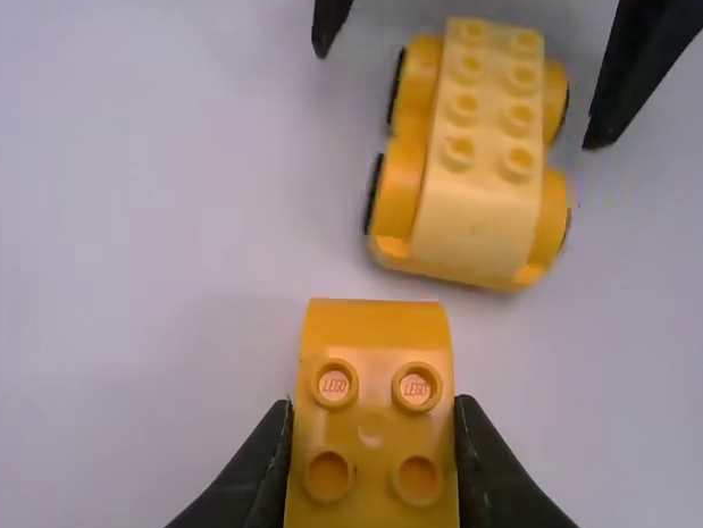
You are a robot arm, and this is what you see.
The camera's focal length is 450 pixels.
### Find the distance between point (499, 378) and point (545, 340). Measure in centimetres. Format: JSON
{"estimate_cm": 2.1}

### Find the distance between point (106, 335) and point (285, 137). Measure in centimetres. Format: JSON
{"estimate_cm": 9.3}

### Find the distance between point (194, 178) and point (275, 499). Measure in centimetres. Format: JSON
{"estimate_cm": 12.0}

